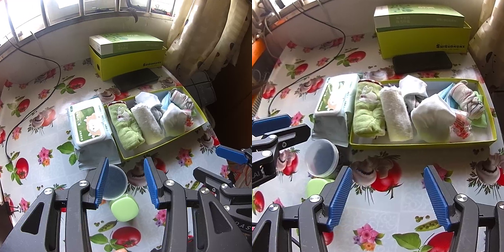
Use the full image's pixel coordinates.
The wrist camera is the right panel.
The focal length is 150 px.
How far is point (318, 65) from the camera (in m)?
0.479
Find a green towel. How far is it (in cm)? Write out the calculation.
Location: (368, 113)
Opposite edges: (354, 108), (382, 109)
Size in pixels = √((382 − 354)² + (109 − 108)²) = 28 px
True size ≈ 5.3 cm
Distance from the camera = focal length × true size / size in pixels = 150 × 5.3 / 28 = 28.4 cm
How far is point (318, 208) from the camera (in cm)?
7.4
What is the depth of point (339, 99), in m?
0.287
